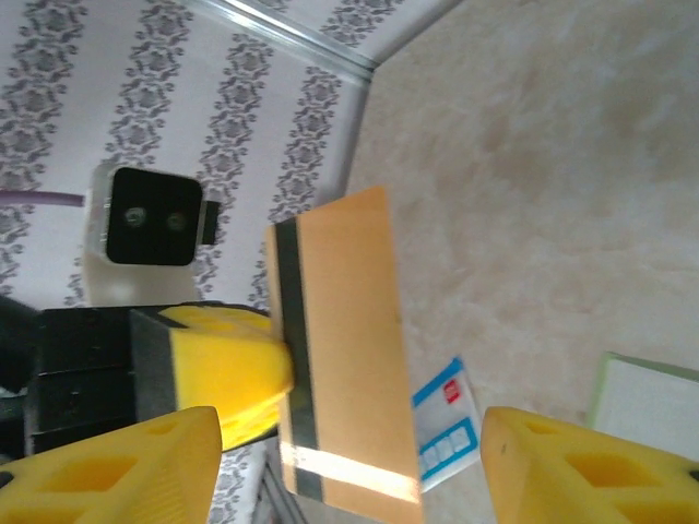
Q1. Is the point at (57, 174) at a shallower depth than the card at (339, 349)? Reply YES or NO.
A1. NO

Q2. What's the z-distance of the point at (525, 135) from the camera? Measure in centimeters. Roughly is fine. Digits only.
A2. 38

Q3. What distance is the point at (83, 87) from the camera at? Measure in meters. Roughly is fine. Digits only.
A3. 0.62

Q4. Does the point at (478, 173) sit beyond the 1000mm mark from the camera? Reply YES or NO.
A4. NO

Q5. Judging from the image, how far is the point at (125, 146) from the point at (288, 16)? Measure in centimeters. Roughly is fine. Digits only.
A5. 34

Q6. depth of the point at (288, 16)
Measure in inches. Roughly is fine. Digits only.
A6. 28

